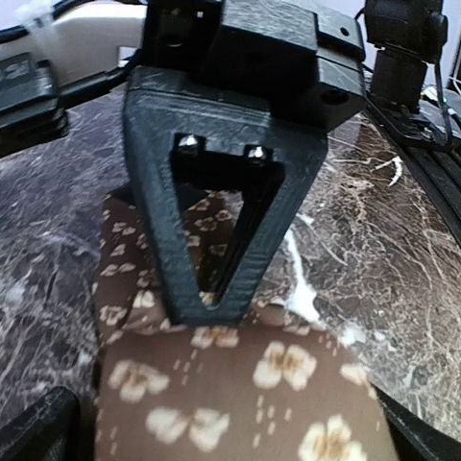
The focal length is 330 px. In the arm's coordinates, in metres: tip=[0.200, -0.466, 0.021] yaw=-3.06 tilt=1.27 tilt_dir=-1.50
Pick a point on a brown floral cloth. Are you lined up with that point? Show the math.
Brown floral cloth: pixel (265, 389)
Going straight down, the gripper lands at: (211, 418)
Error right in the picture ≈ 0.008 m
Error up in the picture ≈ -0.012 m, after correcting for the viewing angle (in raw pixels, the point is above the landing spot)
Picture right, in the arm's axes = (cos(yaw), sin(yaw)) = (cos(-3.06), sin(-3.06)) = (-0.997, -0.082)
Picture up, in the arm's axes = (-sin(yaw), cos(yaw)) = (0.082, -0.997)
Move = error right × picture right + error up × picture up = 0.008 × (-0.997, -0.082) + (-0.012) × (0.082, -0.997) = (-0.009, 0.011) m
Target = tip + move = (0.200, -0.466) + (-0.009, 0.011) = (0.191, -0.455) m
Length of the move = √((-0.009)² + 0.011²) = 0.014 m
Lined up (within 0.02 m)? 0.014 < 0.02, so yes
